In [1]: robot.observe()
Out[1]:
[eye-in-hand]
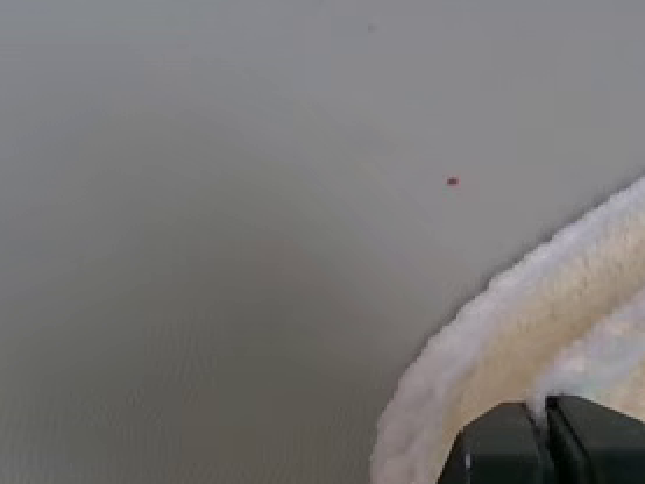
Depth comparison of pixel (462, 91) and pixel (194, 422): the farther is pixel (462, 91).
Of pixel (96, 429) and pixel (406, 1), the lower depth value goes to pixel (96, 429).
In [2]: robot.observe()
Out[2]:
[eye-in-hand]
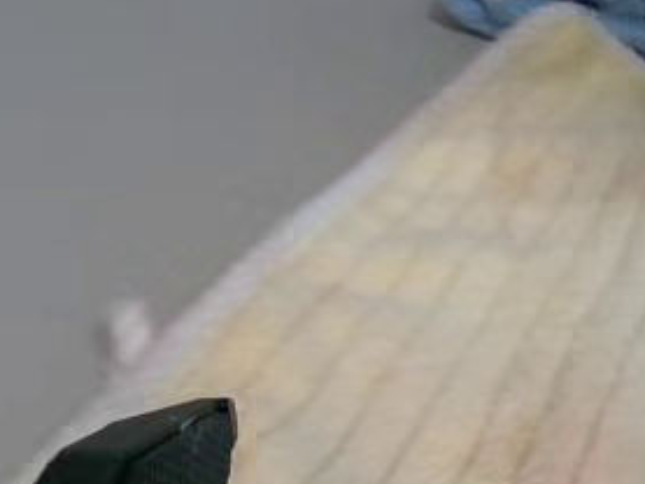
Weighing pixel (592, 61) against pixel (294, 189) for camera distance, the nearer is pixel (294, 189).
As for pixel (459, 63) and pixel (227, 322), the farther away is pixel (459, 63).
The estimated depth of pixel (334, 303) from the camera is 0.230 m.
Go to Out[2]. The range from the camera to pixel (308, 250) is 0.255 m.
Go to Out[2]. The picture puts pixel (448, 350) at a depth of 0.215 m.
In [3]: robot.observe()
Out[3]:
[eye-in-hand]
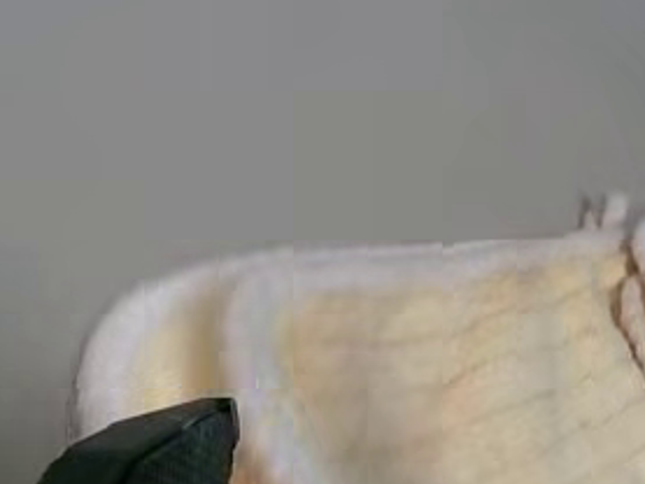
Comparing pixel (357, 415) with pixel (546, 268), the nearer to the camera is pixel (357, 415).
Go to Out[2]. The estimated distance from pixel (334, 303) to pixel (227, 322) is 0.026 m.
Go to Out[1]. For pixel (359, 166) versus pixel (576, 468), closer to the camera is pixel (576, 468).
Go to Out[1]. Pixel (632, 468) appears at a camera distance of 0.071 m.
